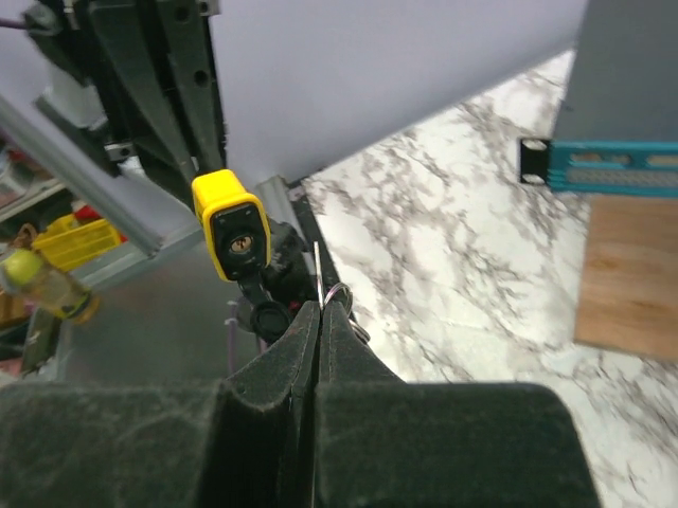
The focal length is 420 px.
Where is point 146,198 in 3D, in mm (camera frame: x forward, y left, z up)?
(784, 370, 110)

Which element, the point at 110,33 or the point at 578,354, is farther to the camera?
the point at 578,354

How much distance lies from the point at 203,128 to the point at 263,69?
52.8cm

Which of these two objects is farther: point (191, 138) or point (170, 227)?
point (170, 227)

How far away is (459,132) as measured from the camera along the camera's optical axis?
0.755 metres

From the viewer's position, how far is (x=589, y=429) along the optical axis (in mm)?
428

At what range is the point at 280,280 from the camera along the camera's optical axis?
594 millimetres

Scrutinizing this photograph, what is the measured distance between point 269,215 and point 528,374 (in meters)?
0.524

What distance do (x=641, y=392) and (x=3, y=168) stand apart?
95.99 inches

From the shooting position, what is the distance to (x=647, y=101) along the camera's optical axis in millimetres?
250

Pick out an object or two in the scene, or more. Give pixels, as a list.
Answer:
- thin silver key [318,268]

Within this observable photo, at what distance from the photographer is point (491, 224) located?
61.6cm

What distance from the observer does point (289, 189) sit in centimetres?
83.5

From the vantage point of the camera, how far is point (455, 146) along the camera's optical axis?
0.739m

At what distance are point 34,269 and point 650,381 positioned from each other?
0.885 meters

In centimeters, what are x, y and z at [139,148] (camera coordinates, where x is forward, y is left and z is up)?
(25.7, 12.6, 6.7)

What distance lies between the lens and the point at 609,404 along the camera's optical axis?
0.435 meters

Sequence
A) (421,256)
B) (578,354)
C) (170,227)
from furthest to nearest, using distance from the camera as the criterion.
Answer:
(170,227)
(421,256)
(578,354)
